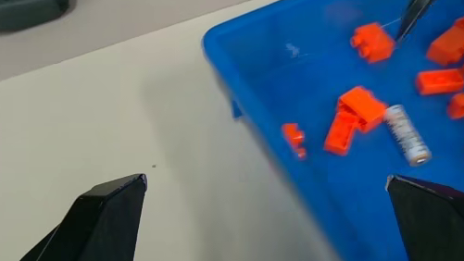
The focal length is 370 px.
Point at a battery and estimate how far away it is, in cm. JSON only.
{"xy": [417, 153], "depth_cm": 23.7}
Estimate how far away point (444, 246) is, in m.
0.08
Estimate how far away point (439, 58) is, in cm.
28.4
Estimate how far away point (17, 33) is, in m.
0.37
